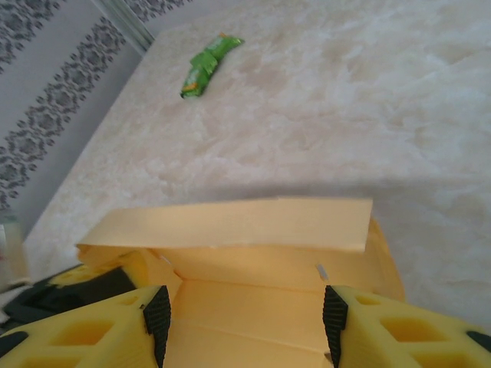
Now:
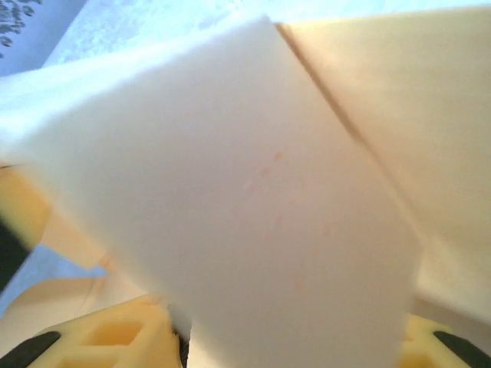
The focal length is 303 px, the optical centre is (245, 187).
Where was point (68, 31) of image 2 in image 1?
[83, 154]
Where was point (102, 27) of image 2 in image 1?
[114, 151]
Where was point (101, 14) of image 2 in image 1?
[111, 141]
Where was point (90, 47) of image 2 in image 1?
[106, 166]
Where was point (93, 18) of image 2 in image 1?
[105, 143]
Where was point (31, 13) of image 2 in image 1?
[52, 144]
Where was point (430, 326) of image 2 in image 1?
on the gripper
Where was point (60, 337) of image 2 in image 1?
on the gripper
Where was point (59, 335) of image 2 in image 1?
on the gripper
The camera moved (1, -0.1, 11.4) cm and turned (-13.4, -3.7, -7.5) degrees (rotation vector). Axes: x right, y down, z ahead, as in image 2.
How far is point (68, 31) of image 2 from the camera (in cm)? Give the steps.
In image 1: (83, 154)
Lens distortion: small
With the camera's turn undone = (83, 154) rotated by (13.4, 3.7, 7.5) degrees = (109, 61)
Disparity in x = 109 - 68 = 41 px
Pixels from centre = 109 - 245 = -136 px
Depth = (focal length · move right - pixels from centre · move ahead) / disparity = (303 · 1 - (-136) · 11.4) / 41 = (303 - (-1550.4)) / 41 = 1853.4 / 41 = 45.2 cm
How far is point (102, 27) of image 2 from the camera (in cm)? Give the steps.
In image 1: (114, 151)
Lens distortion: small
With the camera's turn undone = (114, 151) rotated by (13.4, 3.7, 7.5) degrees = (140, 61)
Disparity in x = 140 - 102 = 38 px
Pixels from centre = 140 - 245 = -105 px
Depth = (focal length · move right - pixels from centre · move ahead) / disparity = (303 · 1 - (-105) · 11.4) / 38 = (303 - (-1197)) / 38 = 1500 / 38 = 39.5 cm
